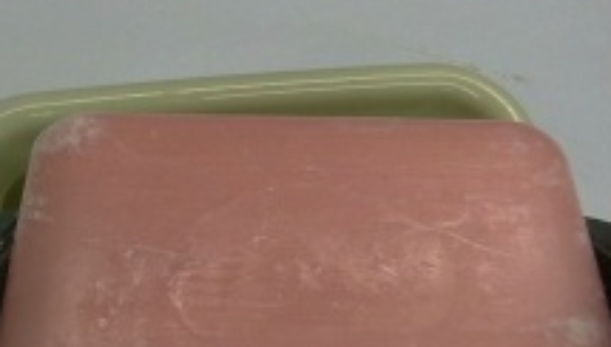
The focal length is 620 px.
Which is the more distant of the point at (541, 288) and the point at (368, 35)? The point at (368, 35)
which one is more distant the point at (260, 32) or the point at (120, 149) The point at (260, 32)
The point at (245, 12) is how far from the camera? Roughly is fine. 0.18 metres
If I'm looking through this camera, how far away is the point at (544, 337)? Roughly is fine. 0.08 metres
Tell me the distance from the camera to the point at (498, 98). Roughly is fine. 0.14 metres
